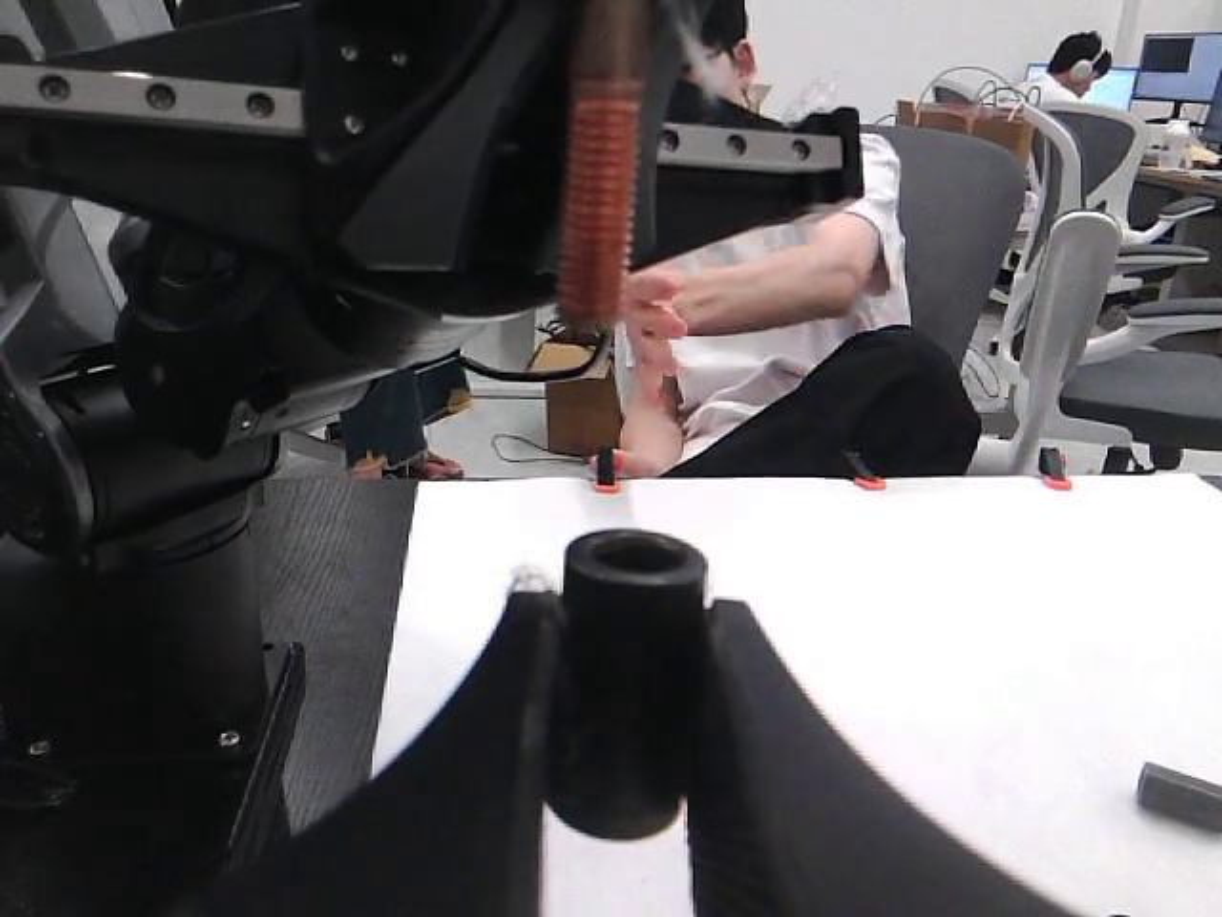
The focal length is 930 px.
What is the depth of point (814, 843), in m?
0.068
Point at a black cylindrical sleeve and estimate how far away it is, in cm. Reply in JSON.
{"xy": [625, 688], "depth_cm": 10.3}
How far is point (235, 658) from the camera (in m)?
0.379
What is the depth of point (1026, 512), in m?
0.652
